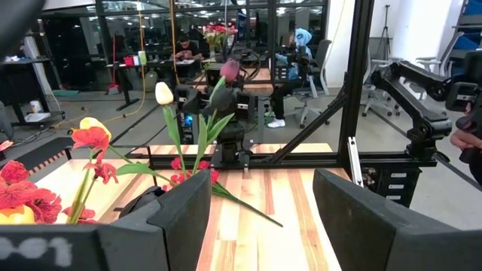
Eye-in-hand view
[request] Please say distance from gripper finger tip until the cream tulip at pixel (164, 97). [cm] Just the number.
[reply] 43.0
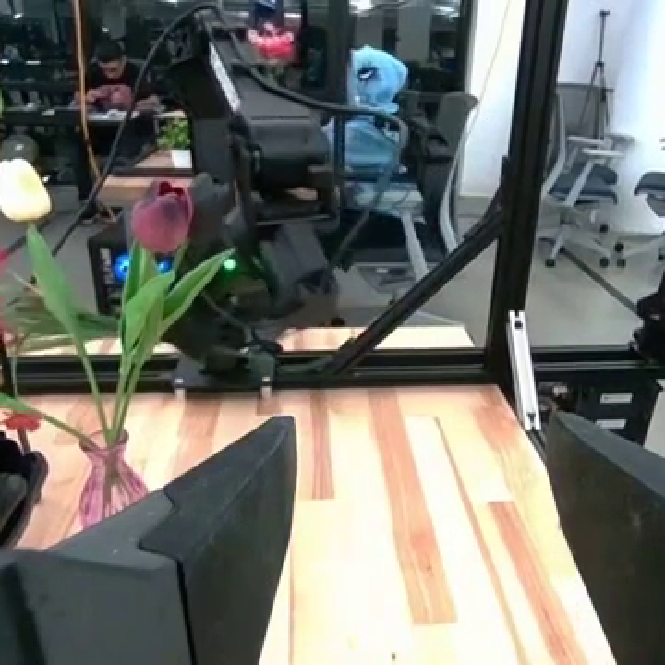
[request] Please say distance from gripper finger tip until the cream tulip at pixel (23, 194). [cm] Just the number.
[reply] 44.5
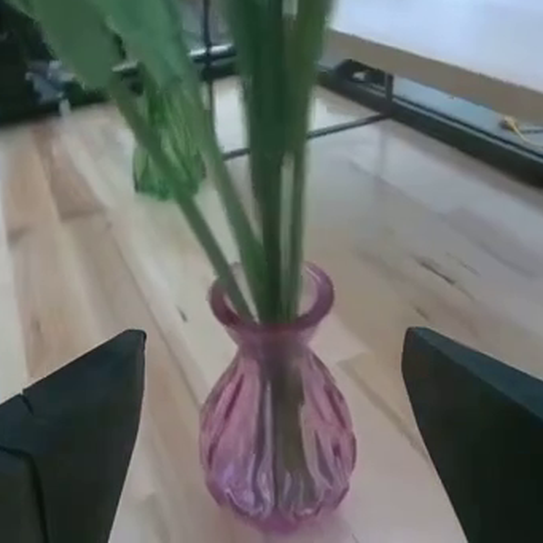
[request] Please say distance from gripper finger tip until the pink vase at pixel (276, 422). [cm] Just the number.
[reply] 6.7
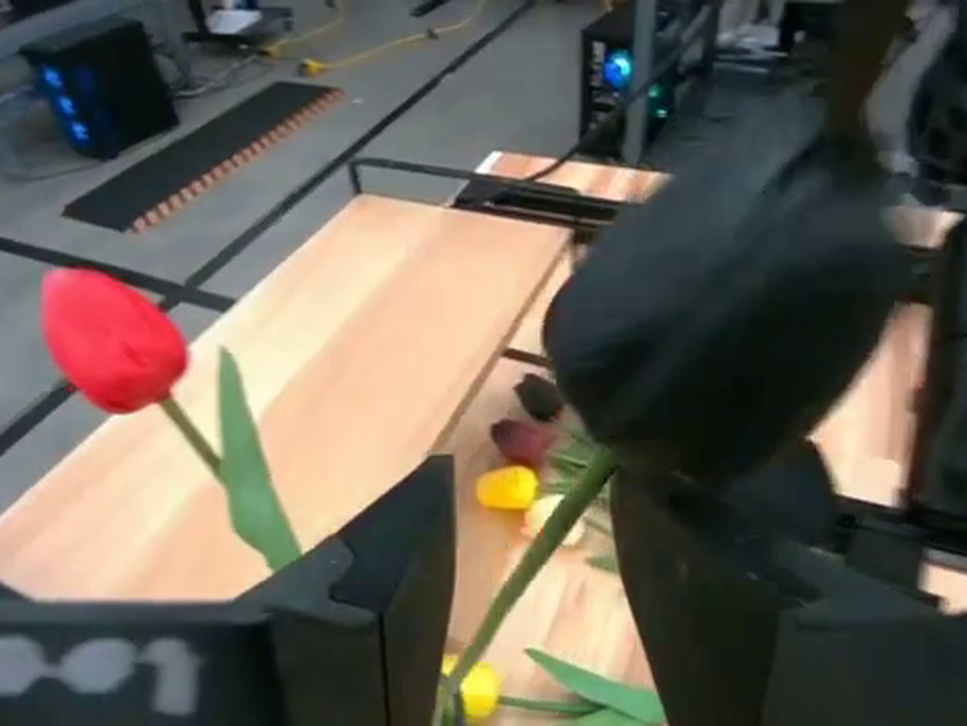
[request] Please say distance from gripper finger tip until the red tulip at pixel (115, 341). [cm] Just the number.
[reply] 15.3
